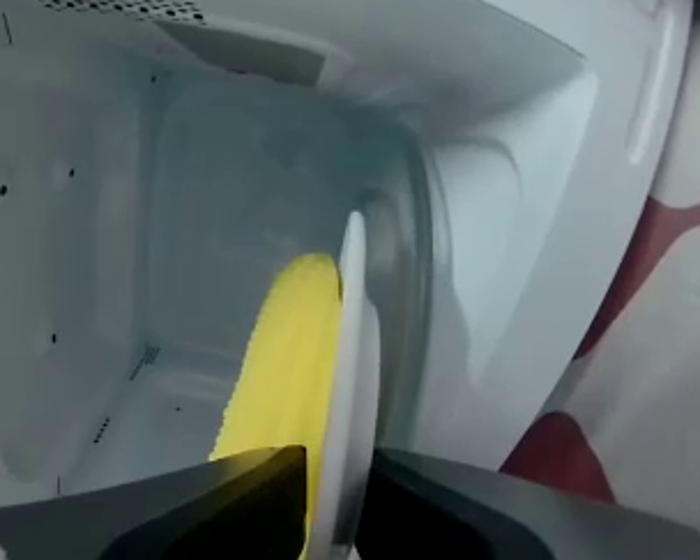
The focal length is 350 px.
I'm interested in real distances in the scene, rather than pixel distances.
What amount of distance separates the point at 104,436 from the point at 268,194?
245 millimetres

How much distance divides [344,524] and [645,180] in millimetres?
124

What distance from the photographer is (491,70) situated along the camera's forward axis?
0.083 metres

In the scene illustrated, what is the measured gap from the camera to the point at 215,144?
268mm

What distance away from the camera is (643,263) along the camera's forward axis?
0.089m

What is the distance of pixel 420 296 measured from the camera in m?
0.132

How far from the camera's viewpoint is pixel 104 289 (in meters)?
0.234

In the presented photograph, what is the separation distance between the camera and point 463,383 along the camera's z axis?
0.097 m

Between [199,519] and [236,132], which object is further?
[236,132]

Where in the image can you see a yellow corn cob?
[279, 346]

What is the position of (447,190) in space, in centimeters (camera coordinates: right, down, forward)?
(3.5, -3.2, 12.1)

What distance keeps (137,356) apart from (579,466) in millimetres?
349

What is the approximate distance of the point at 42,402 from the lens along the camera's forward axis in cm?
16.0

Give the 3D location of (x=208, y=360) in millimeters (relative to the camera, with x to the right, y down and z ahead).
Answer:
(-148, 86, 346)

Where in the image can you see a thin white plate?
(351,415)

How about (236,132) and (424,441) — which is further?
(236,132)

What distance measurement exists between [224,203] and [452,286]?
0.238 meters

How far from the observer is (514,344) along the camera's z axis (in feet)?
0.290

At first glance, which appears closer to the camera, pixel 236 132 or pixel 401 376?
pixel 401 376
